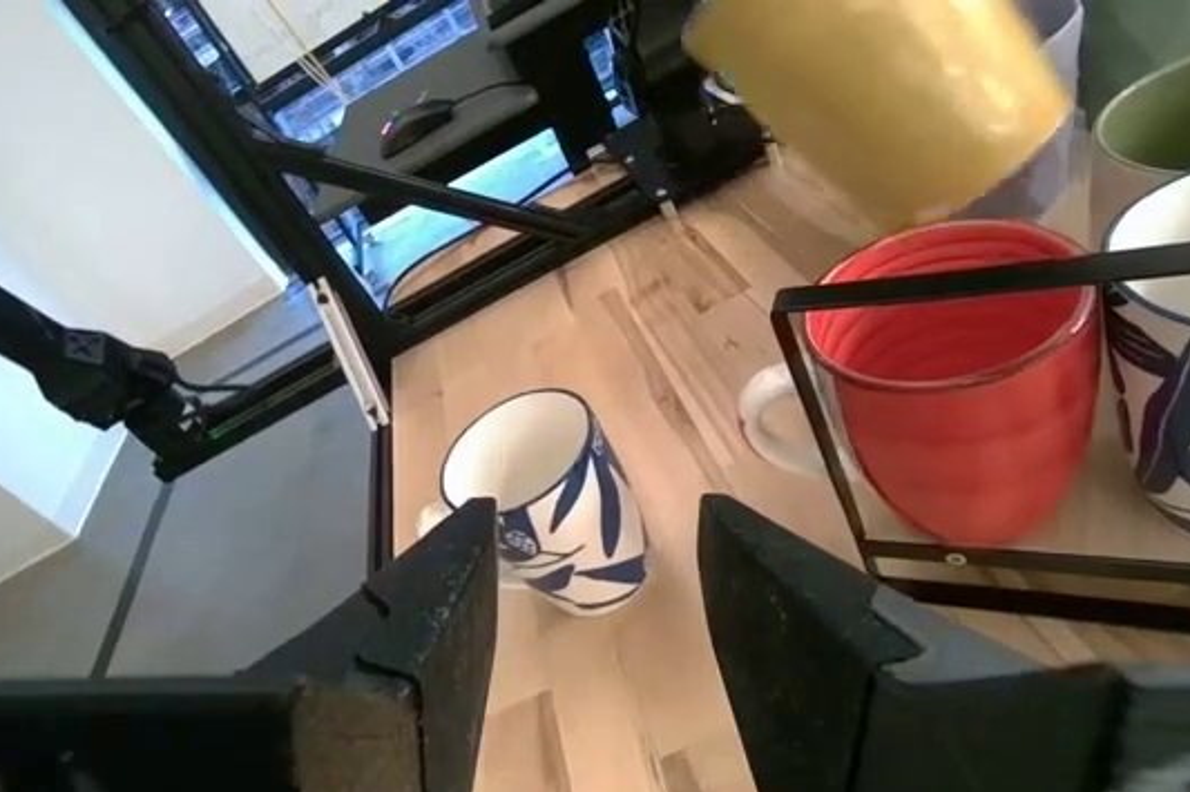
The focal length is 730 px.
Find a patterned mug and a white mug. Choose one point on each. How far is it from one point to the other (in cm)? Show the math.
Patterned mug: at (1168, 313), depth ≈ 19.1 cm
White mug: at (532, 458), depth ≈ 38.5 cm
Gap in the image plane ≈ 17.8 cm
Depth gap = 38.5 - 19.1 = 19.4 cm
Distance = √(gap in the image plane² + depth gap²) = √(17.8² + 19.4²) = 26.3 cm
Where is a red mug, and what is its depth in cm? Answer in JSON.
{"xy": [958, 380], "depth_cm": 21.5}
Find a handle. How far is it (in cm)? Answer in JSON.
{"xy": [771, 387], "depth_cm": 26.7}
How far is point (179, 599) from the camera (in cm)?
227.3
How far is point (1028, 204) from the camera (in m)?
0.384
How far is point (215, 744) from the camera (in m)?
0.035
